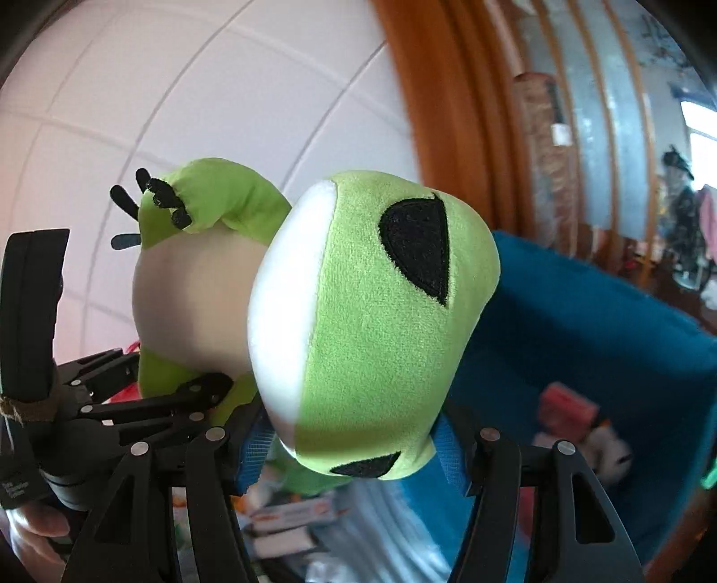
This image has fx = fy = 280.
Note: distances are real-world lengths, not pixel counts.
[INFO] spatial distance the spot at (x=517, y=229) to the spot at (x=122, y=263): 1264 millimetres
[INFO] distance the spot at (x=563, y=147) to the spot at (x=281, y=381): 1268 millimetres
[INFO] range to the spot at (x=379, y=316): 76 millimetres
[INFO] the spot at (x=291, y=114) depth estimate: 567 millimetres
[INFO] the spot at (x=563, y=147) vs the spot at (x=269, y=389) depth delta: 643 millimetres
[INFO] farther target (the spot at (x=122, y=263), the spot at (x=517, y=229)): the spot at (x=517, y=229)
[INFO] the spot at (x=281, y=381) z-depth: 83 millimetres
